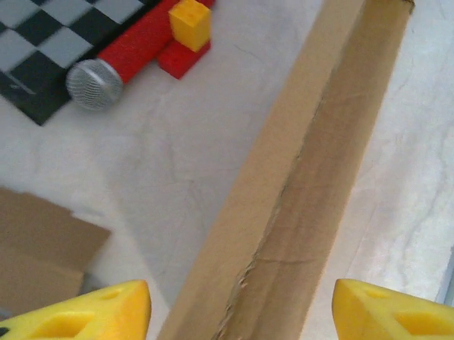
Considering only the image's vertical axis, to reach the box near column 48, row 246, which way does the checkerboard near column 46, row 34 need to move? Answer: down
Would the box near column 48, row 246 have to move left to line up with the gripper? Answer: No
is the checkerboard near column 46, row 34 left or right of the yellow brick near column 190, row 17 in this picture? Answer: left
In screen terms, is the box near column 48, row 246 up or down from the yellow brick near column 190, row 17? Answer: down
